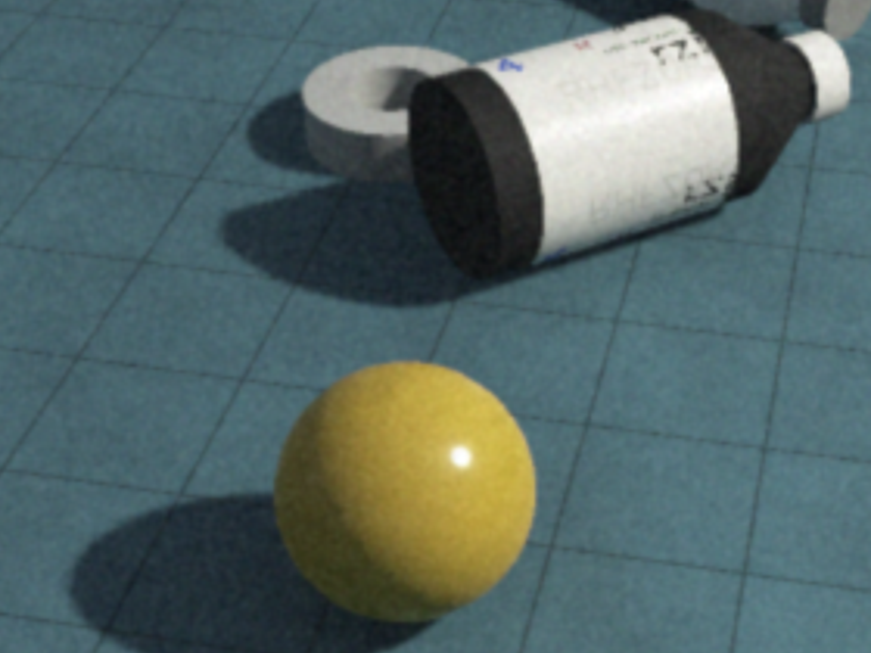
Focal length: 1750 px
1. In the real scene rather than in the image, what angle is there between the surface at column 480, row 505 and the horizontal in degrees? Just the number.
64
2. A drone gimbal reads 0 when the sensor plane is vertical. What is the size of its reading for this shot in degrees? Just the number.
37
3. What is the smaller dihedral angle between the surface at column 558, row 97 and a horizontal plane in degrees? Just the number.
27
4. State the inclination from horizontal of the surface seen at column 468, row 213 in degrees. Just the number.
90
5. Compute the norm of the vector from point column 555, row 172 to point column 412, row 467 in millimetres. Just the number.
152
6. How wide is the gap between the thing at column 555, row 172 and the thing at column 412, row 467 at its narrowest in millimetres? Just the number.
86
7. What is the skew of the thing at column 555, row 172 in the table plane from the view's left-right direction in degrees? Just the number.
26
